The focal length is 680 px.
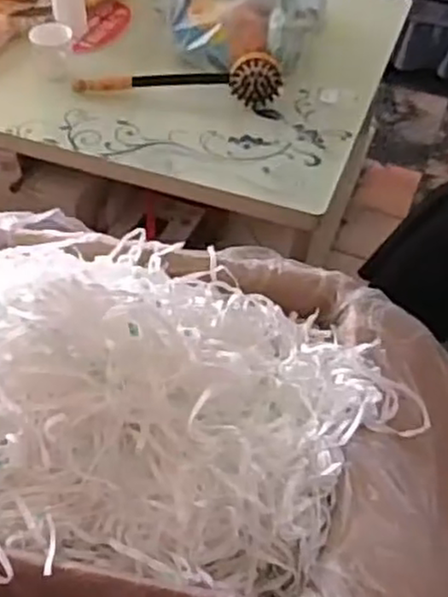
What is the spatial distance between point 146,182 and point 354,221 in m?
0.66

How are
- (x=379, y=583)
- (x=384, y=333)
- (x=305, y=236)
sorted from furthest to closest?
1. (x=305, y=236)
2. (x=384, y=333)
3. (x=379, y=583)

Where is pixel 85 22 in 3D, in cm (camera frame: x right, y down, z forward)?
(-27.5, -53.4, 142.4)

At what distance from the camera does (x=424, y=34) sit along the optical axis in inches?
78.29

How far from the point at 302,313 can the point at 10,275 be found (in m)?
0.36

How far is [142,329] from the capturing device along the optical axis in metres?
0.65

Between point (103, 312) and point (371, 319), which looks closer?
point (103, 312)

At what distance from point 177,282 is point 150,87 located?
609mm

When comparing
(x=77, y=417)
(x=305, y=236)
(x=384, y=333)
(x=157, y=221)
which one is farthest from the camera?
(x=157, y=221)

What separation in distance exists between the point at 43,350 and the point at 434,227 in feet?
2.30

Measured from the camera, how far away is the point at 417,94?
2.02 meters

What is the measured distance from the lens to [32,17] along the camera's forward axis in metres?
1.42

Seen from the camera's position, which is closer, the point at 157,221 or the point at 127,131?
the point at 127,131

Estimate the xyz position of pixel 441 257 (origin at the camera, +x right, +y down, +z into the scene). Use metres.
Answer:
(0.336, -0.058, 1.100)

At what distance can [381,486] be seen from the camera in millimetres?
642

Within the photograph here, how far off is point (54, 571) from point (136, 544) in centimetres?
8.1

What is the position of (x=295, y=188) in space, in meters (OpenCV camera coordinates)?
(0.114, -0.172, 1.149)

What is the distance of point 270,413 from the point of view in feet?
2.22

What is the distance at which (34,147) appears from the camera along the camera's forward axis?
4.042ft

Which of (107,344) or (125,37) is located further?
(125,37)

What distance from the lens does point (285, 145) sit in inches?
48.59

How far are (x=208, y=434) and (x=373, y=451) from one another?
0.576ft

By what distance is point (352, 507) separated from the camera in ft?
2.06
